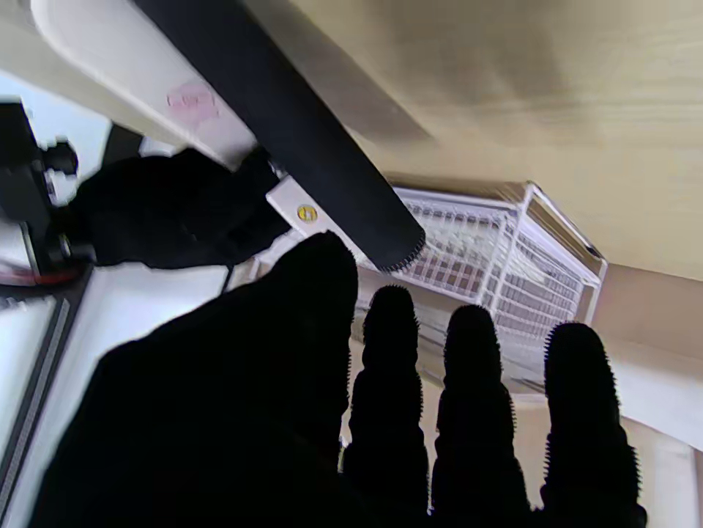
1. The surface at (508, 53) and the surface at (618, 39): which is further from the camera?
I think the surface at (508, 53).
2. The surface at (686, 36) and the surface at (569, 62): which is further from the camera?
I think the surface at (569, 62).
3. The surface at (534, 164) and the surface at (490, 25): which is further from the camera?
I think the surface at (534, 164).
